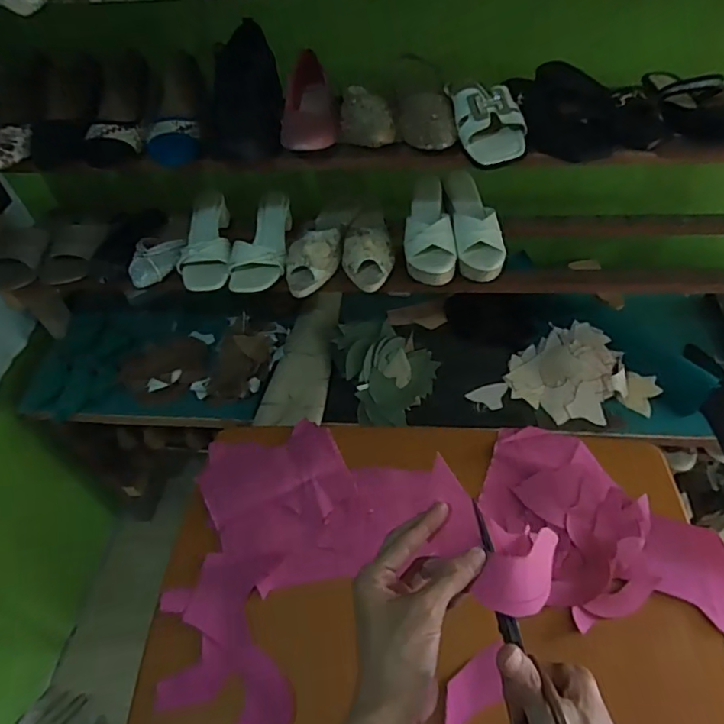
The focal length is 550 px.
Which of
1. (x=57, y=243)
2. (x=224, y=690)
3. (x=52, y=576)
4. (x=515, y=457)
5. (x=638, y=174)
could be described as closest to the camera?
(x=224, y=690)

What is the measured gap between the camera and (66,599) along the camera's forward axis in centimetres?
136.0

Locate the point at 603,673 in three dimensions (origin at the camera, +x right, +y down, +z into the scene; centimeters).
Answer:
(30.2, 39.0, 68.9)

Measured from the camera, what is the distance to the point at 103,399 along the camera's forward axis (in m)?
1.125

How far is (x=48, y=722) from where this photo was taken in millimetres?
1310

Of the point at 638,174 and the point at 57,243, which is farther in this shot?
the point at 638,174

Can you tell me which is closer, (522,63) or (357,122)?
(357,122)

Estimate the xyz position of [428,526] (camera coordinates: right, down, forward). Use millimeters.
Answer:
(53, 131, 437)

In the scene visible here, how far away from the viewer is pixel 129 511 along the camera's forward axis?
1.477 m

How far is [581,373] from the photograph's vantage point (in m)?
1.012

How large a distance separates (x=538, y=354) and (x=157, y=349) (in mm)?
775

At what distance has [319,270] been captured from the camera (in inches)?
35.79

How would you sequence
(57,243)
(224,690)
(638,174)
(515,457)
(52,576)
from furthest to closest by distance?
(52,576), (638,174), (57,243), (515,457), (224,690)

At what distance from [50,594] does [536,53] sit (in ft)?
4.993

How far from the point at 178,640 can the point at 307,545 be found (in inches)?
8.07

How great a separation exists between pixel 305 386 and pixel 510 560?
2.223ft

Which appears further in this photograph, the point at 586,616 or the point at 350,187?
the point at 350,187

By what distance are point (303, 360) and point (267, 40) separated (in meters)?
0.544

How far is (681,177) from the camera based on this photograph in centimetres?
111.0

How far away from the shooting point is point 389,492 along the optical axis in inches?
32.90

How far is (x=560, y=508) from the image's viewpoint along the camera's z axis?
799 millimetres

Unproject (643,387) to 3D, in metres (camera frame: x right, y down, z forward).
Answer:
(0.521, 0.047, 1.020)

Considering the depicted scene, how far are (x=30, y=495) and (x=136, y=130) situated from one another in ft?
2.870
